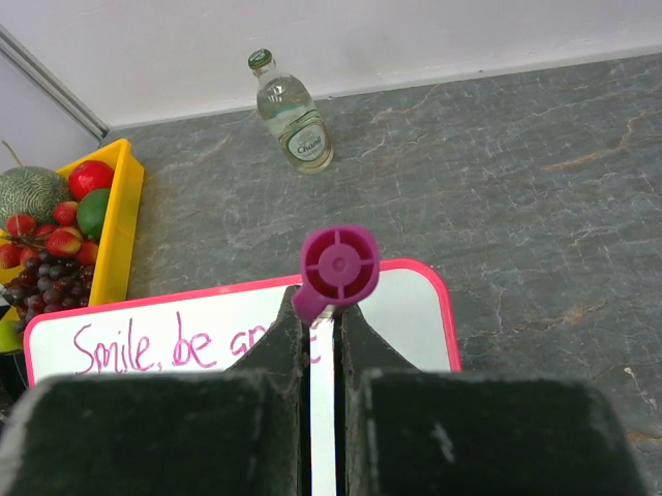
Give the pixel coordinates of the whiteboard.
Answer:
[404, 311]

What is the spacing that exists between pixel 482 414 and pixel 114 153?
2.495 ft

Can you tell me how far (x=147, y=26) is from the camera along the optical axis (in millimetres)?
638

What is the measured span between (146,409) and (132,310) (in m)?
0.30

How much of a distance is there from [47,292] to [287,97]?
1.280 feet

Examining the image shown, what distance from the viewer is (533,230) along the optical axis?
1.312 feet

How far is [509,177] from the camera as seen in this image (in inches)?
17.40

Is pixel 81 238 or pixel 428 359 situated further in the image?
pixel 81 238

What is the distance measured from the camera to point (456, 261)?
0.41 meters

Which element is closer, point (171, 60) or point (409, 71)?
point (409, 71)

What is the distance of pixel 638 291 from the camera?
338mm

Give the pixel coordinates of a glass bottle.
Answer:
[293, 115]

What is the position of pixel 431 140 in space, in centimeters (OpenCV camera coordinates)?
(13.0, -13.7, 51.0)

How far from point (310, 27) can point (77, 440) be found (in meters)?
0.64

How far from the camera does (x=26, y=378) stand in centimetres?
34.7

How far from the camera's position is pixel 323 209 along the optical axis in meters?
0.51

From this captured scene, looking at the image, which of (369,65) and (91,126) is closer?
(369,65)

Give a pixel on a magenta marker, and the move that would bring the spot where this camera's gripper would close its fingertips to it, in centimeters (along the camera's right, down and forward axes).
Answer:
[338, 266], offset (0.4, -1.5, -8.1)

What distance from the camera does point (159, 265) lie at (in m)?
0.57

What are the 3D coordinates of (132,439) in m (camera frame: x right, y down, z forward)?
(-0.015, 0.015, 0.031)
